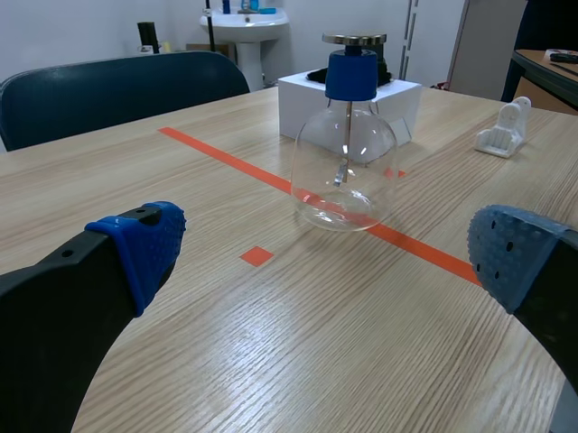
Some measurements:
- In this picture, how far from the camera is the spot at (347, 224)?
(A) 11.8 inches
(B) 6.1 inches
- A
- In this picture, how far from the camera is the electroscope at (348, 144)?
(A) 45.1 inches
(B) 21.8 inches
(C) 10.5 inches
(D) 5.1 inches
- C
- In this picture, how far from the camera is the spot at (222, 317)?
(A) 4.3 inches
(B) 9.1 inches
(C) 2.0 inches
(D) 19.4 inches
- B
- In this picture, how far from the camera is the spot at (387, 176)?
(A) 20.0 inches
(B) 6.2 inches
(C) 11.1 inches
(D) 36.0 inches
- C
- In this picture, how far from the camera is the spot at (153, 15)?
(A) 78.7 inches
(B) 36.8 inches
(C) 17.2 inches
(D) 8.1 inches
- A
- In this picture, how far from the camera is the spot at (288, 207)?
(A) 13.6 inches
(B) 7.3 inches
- A
